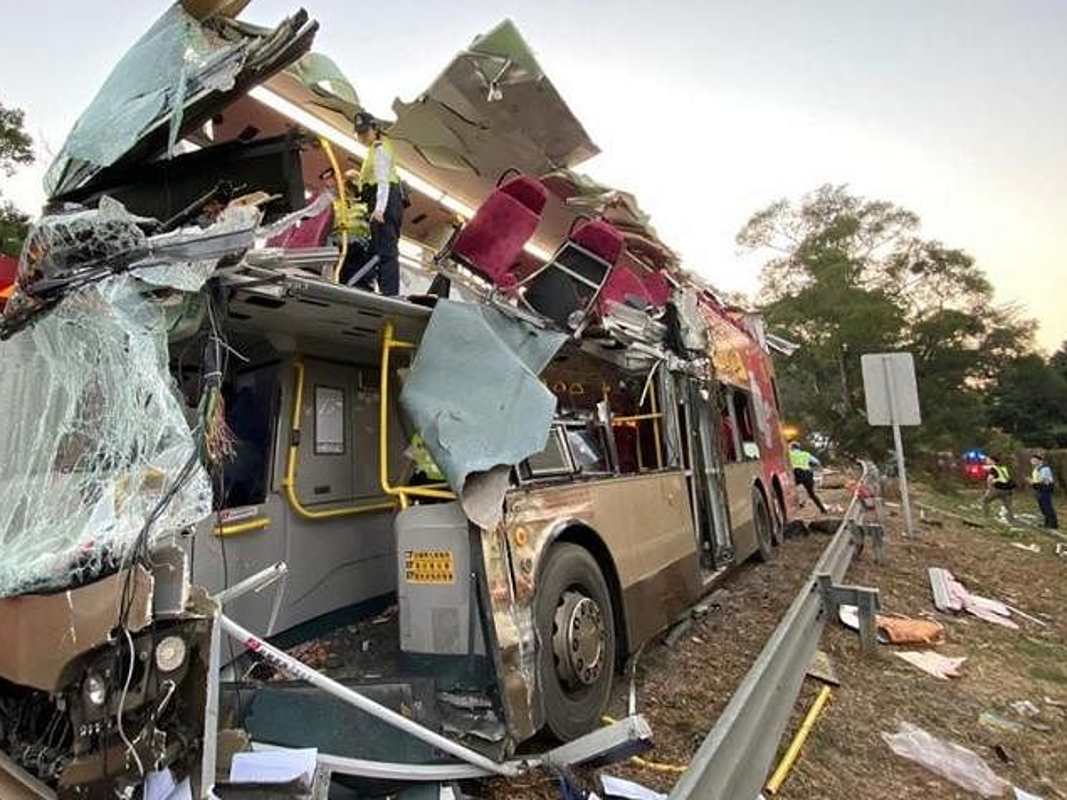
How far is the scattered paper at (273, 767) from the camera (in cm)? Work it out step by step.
Endpoints: (230, 765), (316, 765)
Physical span ≈ 31.0 cm
Apparent span = 316 - 230 = 86 px
Focal length ≈ 660 px
Distance from the camera = focal length × physical span / apparent span = 660 × 31.0 / 86 = 237.9 cm
